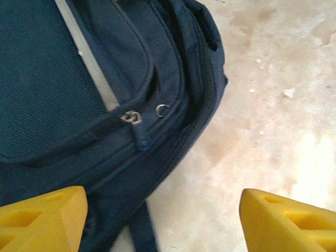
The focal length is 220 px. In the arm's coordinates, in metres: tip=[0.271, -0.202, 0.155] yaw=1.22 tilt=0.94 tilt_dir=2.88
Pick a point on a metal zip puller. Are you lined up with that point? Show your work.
Metal zip puller: pixel (131, 117)
Going straight down, the gripper lands at: (179, 219)
Error right in the picture ≈ -0.030 m
Error up in the picture ≈ 0.066 m
Picture right, in the arm's axes = (cos(yaw), sin(yaw)) = (cos(1.22), sin(1.22)) = (0.344, 0.939)
Picture up, in the arm's axes = (-sin(yaw), cos(yaw)) = (-0.939, 0.344)
Move = error right * picture right + error up * picture up = -0.030 * (0.344, 0.939) + 0.066 * (-0.939, 0.344) = (-0.072, -0.005) m
Goal = tip + move = (0.271, -0.202) + (-0.072, -0.005) = (0.199, -0.207) m
Length of the move = sqrt((-0.072)^2 + (-0.005)^2) = 0.072 m
Lined up (within 0.02 m)? 0.072 >= 0.02, so no
